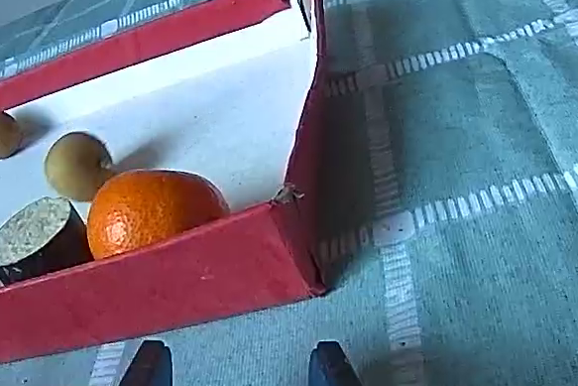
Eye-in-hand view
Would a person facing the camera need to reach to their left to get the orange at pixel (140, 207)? No
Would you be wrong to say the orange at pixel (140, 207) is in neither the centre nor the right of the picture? No
